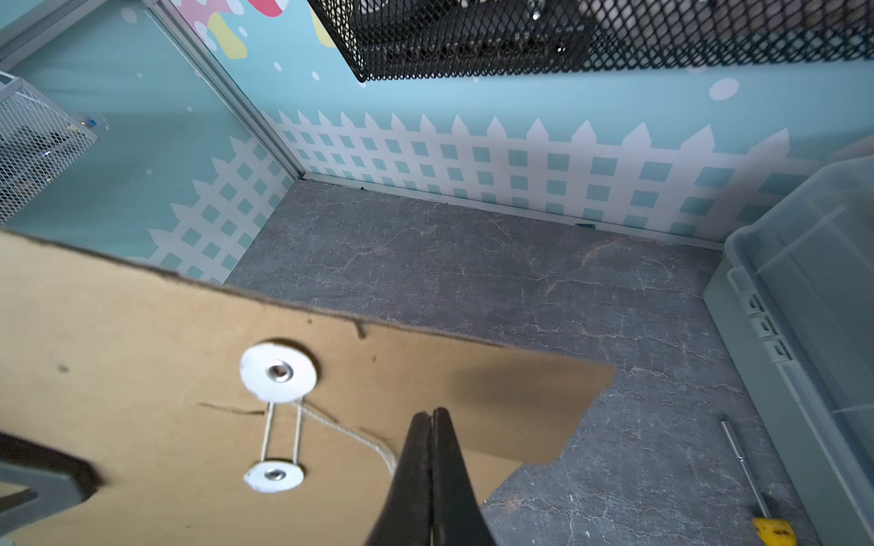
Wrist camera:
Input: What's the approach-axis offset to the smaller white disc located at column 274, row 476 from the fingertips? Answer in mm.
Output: Around 16 millimeters forward.
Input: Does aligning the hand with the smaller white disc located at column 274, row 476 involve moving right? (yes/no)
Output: No
